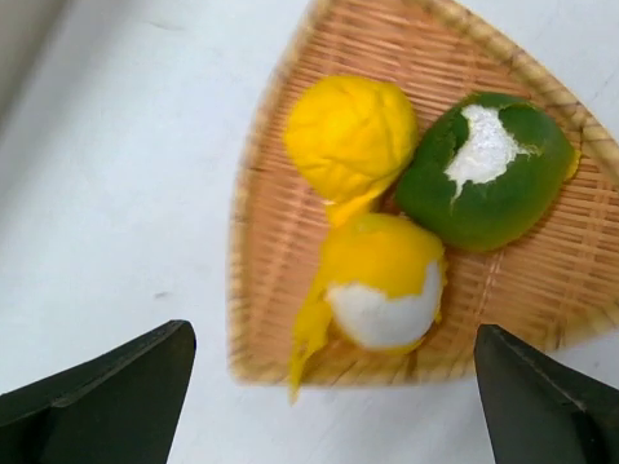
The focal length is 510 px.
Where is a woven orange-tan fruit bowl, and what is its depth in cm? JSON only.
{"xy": [553, 286], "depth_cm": 24.5}
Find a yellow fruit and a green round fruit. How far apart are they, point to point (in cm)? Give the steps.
Yellow fruit: at (349, 135), depth ≈ 22.3 cm
Green round fruit: at (489, 177), depth ≈ 20.7 cm
Difference in the image plane ≈ 6.1 cm
Depth difference = 22.3 - 20.7 = 1.6 cm
Distance = √(difference in the image plane² + depth difference²) = √(6.1² + 1.6²) = 6.3 cm
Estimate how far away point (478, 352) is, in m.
0.15
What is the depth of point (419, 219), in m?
0.23
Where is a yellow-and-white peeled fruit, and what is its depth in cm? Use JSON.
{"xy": [384, 286], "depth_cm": 21.6}
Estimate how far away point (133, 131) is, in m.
0.32
